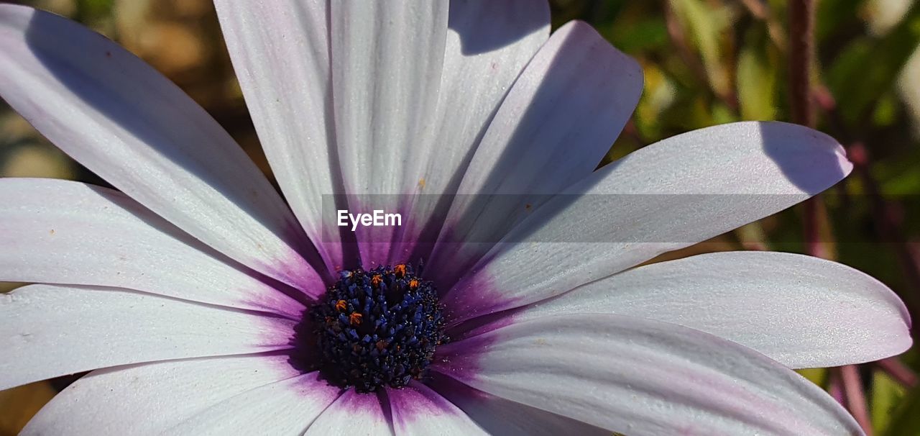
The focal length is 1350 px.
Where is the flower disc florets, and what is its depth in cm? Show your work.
Position in the image: (377, 327)
Edges: (322, 360), (436, 292)
Size in the image = √((436 - 322)² + (360 - 292)²) = 133 px
Real size ≈ 1.1 cm
Depth = focal length · real size / size in the image = 1350 · 1.1 / 133 = 11.2 cm
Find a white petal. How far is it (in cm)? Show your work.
Position in the image: (757, 303)
Edges: (474, 333), (908, 321)
Size in the image = √((908 - 474)² + (333 - 321)²) = 434 px
Real size ≈ 3.3 cm
Depth = focal length · real size / size in the image = 1350 · 3.3 / 434 = 10.3 cm
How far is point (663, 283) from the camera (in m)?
0.104
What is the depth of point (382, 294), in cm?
11.3
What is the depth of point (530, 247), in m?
0.109
